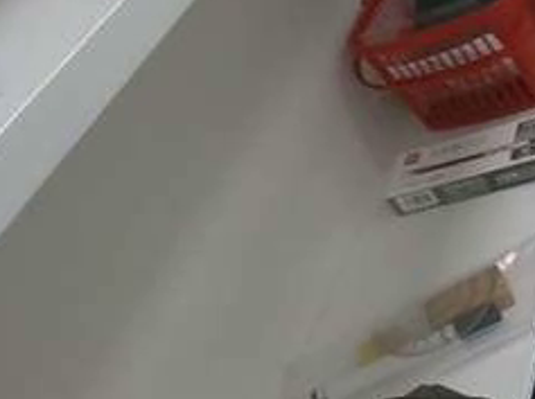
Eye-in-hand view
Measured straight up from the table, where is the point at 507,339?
It's 0.0 cm up.

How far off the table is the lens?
The camera is at 40.0 cm.

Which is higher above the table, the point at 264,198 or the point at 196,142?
The point at 196,142 is higher.

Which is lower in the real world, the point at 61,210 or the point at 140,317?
It's the point at 140,317.

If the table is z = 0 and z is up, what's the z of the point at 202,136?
Its height is 17.3 cm.

